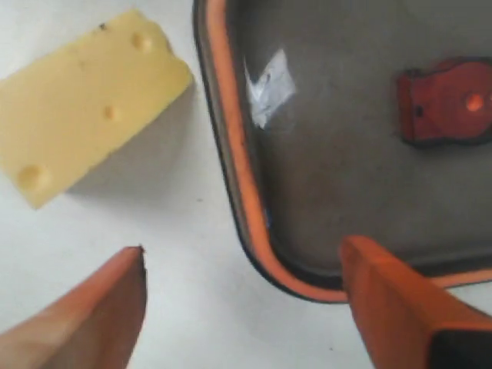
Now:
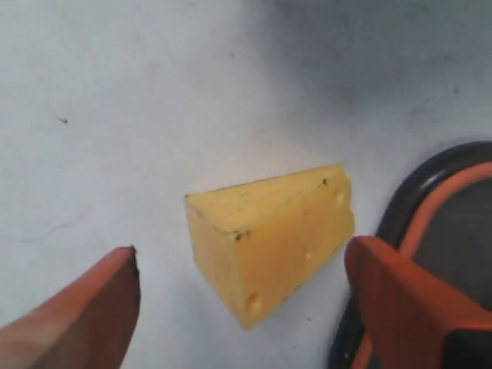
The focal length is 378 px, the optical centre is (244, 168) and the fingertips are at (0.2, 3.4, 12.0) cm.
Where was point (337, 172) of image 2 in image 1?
[122, 15]
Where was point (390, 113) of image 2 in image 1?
out of view
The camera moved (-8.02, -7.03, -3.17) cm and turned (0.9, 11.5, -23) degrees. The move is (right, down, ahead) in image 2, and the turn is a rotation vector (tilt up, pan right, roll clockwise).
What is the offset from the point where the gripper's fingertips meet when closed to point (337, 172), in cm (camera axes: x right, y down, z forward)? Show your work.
Same point in image 1: (122, 15)
Lens distortion: small
Without the rotation = (122, 15) rotated by (-0.9, -11.5, 23) degrees = (111, -42)
Shift in x = 111 − 337 = -226 px
Pixels from centre = 111 − 244 = -133 px
Depth = (focal length × move right − pixels from centre × move ahead) ÷ shift = (378 × (-8.02) − (-133) × (-3.17)) ÷ (-226) = (-3031.56 − 421.61) ÷ (-226) = -3453.17 ÷ (-226) = 15.3 cm
Right of the camera = (x − centre x) × depth ÷ focal length = (337 − 244) × 15.3 ÷ 378 = 3.8 cm
Down from the camera = (y − centre y) × depth ÷ focal length = (172 − 168) × 15.3 ÷ 378 = 0.2 cm
From the fingertips = (right, down, depth) − fingertips = (3.8, 0.2, 15.3) − (0.2, 3.4, 12.0) = (3.6, -3.2, 3.3) cm
Between the fingers? no
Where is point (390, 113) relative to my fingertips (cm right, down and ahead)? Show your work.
Same point in image 1: out of view, so can't triangulate
Depth by eye ≈ 15.9 cm
Right of the camera = (x − centre x) × depth ÷ focal length = (390 − 244) × 15.9 ÷ 378 = 6.1 cm
Down from the camera = (y − centre y) × depth ÷ focal length = (113 − 168) × 15.9 ÷ 378 = -2.3 cm
From the fingertips = (right, down, depth) − fingertips = (6.1, -2.3, 15.9) − (0.2, 3.4, 12.0) = (5.9, -5.7, 3.9) cm
Between the fingers? no
